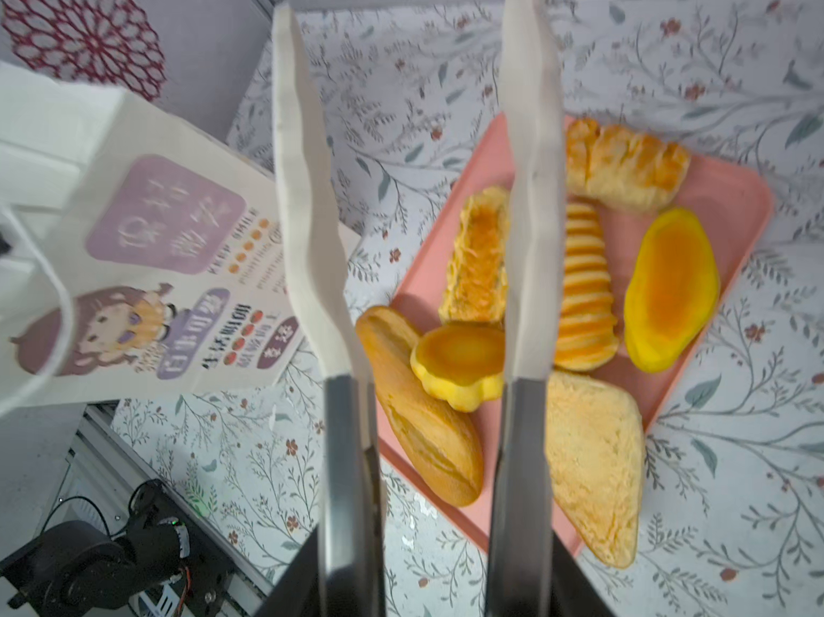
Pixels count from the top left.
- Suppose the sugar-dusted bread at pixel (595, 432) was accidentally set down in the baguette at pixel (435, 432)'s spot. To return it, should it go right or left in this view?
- Right
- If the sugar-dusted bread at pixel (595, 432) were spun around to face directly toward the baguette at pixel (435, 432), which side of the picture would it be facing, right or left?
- Left
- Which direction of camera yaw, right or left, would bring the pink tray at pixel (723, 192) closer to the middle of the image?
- Right
